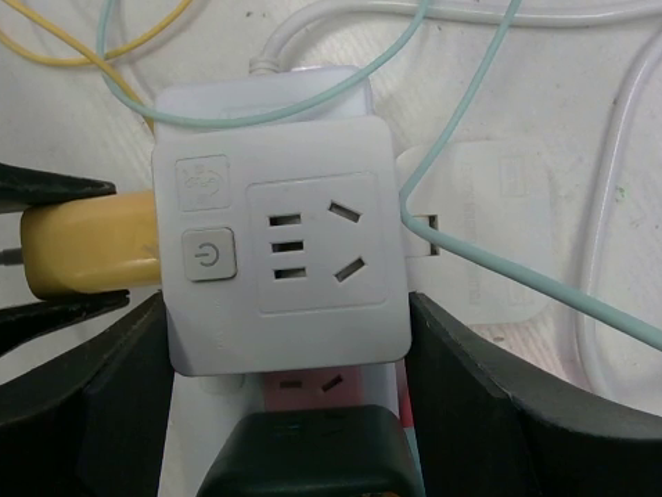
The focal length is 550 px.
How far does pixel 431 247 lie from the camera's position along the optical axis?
215 mm

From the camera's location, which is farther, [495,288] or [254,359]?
[495,288]

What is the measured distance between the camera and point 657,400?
206 millimetres

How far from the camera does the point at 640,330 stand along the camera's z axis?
206 mm

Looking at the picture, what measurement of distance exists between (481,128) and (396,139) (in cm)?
3.2

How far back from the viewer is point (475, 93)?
21.1 cm

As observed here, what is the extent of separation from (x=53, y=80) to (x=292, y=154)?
0.513ft

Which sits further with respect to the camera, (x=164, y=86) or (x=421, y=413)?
(x=164, y=86)

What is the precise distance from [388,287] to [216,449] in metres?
0.132

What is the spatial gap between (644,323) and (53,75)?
25.8cm

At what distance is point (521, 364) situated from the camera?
3.81 inches

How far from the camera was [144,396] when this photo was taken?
0.358 ft

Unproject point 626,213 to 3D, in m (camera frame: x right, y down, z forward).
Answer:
(0.109, -0.013, 0.206)

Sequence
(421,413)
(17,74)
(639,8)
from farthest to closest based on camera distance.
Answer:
(17,74)
(639,8)
(421,413)

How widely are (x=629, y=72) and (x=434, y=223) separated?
90 mm

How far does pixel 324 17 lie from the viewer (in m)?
0.216

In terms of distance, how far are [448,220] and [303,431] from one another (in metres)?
0.097

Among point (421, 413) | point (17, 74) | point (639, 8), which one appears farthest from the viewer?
point (17, 74)

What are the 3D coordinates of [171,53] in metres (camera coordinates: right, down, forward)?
(-0.067, -0.082, 0.222)

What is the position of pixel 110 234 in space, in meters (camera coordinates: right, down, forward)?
(-0.060, -0.004, 0.144)

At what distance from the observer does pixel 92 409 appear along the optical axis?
81 mm

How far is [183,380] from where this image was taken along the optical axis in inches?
8.78

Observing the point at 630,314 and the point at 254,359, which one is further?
the point at 630,314
